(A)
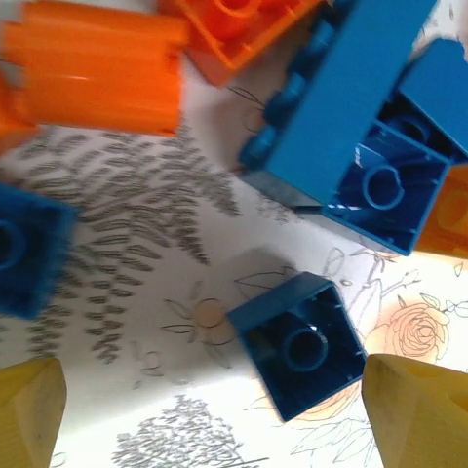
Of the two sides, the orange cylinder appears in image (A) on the left.
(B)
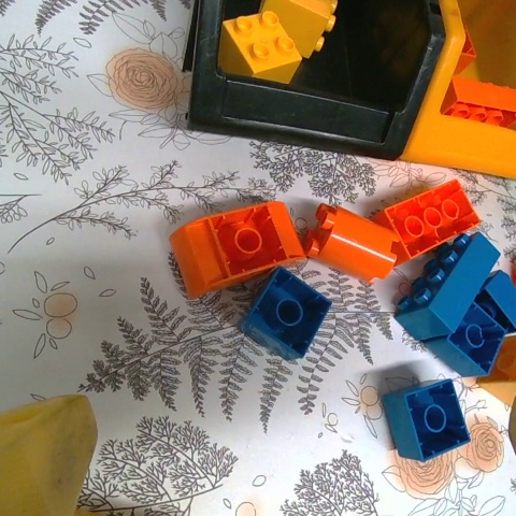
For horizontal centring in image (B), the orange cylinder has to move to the left.
